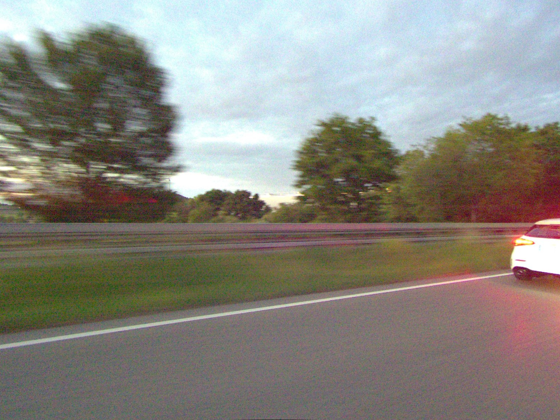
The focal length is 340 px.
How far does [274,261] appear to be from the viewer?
796cm

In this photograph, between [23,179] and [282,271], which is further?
[23,179]

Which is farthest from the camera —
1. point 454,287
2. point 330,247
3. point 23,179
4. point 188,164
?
point 188,164

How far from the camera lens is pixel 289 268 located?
7168mm

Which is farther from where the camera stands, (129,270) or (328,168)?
(328,168)

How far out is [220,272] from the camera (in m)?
6.81

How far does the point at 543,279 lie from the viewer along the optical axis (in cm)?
618

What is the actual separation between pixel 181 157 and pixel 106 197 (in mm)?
4547

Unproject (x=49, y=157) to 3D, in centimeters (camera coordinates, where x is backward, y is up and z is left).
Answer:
(-1711, 253, 1149)

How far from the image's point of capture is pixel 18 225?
6387mm

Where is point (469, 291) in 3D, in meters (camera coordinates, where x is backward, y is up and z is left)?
(-6.53, -1.49, -3.58)

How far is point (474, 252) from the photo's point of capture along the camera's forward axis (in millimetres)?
10424

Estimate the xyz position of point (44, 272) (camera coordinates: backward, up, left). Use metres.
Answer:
(-5.42, -0.95, 3.72)

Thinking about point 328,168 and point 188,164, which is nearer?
point 188,164

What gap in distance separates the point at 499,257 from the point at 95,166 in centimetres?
1721

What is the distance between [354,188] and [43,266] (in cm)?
2432

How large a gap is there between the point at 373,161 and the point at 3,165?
22100 millimetres

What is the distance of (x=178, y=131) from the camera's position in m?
18.6

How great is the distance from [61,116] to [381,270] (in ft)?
52.7

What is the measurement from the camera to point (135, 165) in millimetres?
18468

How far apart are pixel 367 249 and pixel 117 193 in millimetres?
14489

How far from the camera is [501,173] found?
103 ft

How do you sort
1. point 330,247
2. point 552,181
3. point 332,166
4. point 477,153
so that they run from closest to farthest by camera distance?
point 330,247 < point 332,166 < point 477,153 < point 552,181
